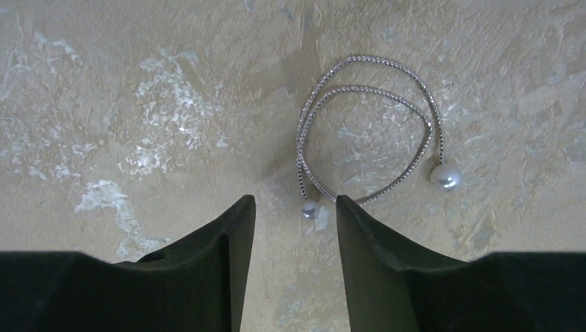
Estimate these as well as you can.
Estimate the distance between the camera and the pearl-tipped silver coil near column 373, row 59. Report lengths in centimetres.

13.7 cm

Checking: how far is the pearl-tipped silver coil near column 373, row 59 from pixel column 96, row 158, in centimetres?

15.0 cm

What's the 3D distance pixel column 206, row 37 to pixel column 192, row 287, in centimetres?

11.3 cm

